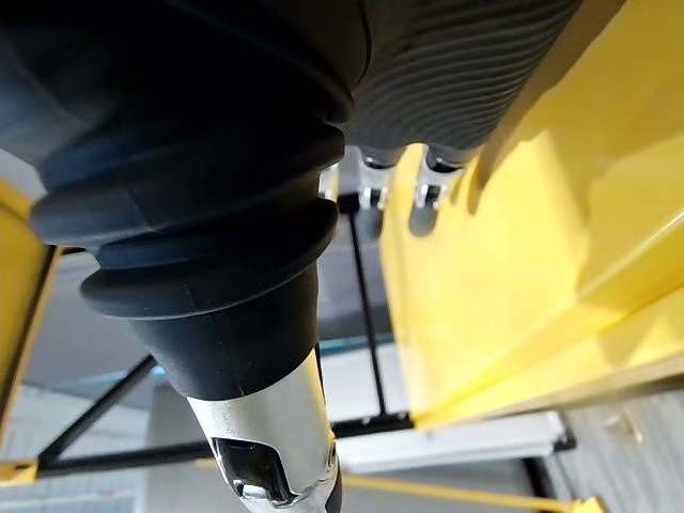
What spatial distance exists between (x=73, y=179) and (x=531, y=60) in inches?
3.83

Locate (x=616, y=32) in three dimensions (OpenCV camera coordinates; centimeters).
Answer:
(5.9, -5.0, 6.6)

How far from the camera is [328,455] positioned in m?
0.098

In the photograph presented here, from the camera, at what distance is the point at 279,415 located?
0.270ft

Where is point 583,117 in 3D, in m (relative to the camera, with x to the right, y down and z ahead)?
(0.062, -0.038, 0.081)

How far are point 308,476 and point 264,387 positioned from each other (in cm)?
3.4

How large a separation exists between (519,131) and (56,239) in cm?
12.8

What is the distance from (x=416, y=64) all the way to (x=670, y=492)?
115.1cm

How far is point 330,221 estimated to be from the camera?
6.8 centimetres

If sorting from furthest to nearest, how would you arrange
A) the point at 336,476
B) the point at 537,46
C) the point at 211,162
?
the point at 336,476
the point at 537,46
the point at 211,162

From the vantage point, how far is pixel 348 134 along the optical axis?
10.0 centimetres

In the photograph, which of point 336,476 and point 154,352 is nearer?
point 154,352

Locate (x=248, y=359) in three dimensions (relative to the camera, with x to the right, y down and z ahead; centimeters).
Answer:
(-1.9, 2.0, 7.2)

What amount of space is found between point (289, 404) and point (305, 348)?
0.052 feet

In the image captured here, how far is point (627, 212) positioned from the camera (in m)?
0.072

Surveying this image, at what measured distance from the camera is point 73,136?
45mm

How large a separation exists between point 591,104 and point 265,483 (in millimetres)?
125

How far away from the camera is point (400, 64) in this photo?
2.88 inches

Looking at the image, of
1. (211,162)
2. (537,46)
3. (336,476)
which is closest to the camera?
(211,162)

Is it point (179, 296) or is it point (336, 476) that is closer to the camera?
point (179, 296)

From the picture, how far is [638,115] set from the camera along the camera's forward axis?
6.6cm

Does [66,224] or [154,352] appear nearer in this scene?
[66,224]

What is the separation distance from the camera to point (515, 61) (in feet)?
0.245
